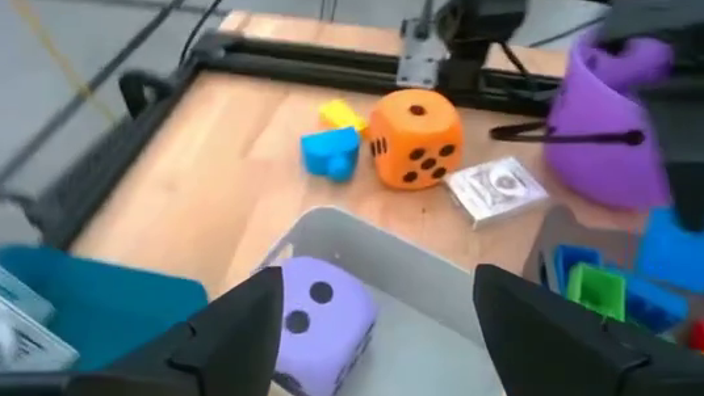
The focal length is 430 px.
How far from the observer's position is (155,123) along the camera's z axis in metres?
0.515

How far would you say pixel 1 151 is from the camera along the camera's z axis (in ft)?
5.426

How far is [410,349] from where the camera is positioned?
35.5 cm

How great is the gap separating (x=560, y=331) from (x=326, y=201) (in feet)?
1.292

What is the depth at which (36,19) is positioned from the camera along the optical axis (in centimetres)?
233.1

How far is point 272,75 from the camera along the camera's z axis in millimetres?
592

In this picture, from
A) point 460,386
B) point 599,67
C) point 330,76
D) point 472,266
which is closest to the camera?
point 460,386

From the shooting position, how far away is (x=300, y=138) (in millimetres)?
522

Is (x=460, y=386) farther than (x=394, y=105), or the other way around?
(x=394, y=105)

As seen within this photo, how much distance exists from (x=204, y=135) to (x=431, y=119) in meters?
0.276

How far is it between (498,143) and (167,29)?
2.303 m

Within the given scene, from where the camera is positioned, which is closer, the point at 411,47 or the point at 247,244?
the point at 247,244

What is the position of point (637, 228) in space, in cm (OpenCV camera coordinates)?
(29.8, 3.2, 45.0)

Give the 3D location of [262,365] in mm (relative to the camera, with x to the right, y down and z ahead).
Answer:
(-18, 34, 84)

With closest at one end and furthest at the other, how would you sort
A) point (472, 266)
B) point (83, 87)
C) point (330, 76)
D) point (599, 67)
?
1. point (472, 266)
2. point (599, 67)
3. point (330, 76)
4. point (83, 87)

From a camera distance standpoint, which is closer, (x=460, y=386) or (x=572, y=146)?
(x=460, y=386)

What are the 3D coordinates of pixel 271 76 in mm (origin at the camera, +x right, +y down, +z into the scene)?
(-114, -170, 593)

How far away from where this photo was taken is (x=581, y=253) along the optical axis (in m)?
0.348

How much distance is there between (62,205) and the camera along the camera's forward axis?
0.430m

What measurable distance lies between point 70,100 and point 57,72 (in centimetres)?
26.0

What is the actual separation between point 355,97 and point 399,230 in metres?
0.224

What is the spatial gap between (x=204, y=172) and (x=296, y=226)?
19.5 cm

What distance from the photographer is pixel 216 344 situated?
0.211ft
